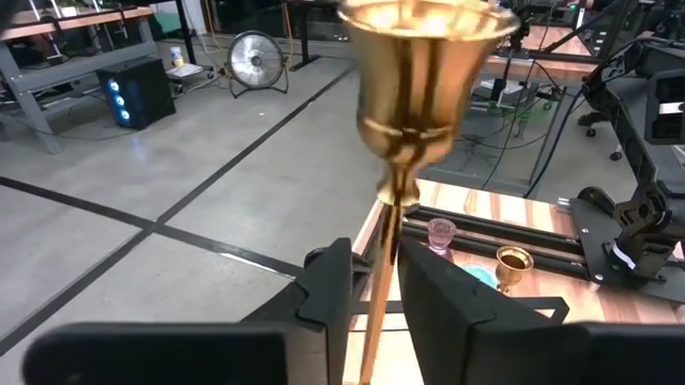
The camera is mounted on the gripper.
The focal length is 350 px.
Specify the displacement of the fingertips to the gold candlestick at [424, 41], resolved along the gripper's left-right, up-down and forward-back axes. Use meters. Roughly is fine. Use a full sentence.
Answer:
The arm brings its fingertips to the gold candlestick at [424, 41] by translating the gripper 0.01 meters right, 0.06 meters up and 0.02 meters back.
